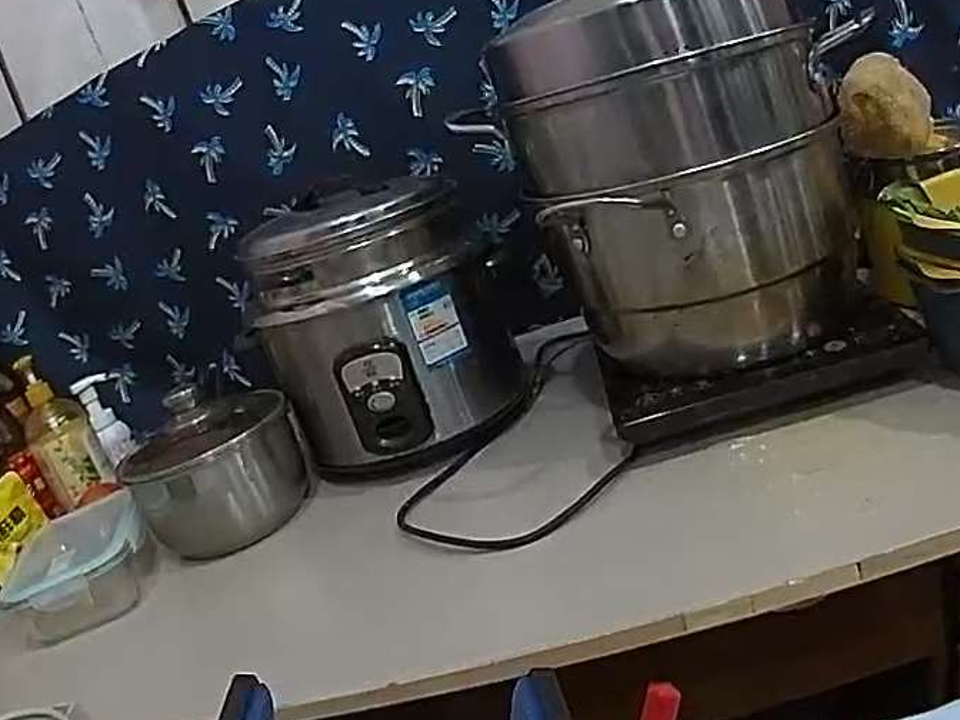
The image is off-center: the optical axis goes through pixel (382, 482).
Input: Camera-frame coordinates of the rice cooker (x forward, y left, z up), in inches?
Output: (31.0, 0.6, 6.0)
